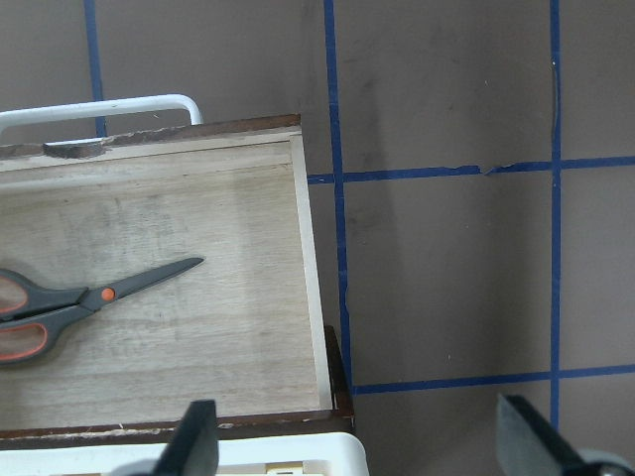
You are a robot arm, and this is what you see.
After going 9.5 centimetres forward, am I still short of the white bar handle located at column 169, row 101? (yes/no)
yes

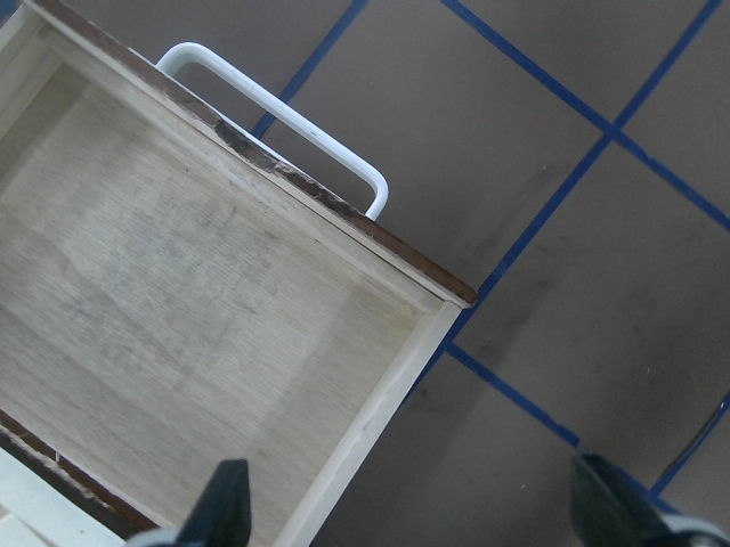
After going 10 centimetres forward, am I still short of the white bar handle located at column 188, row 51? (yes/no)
yes

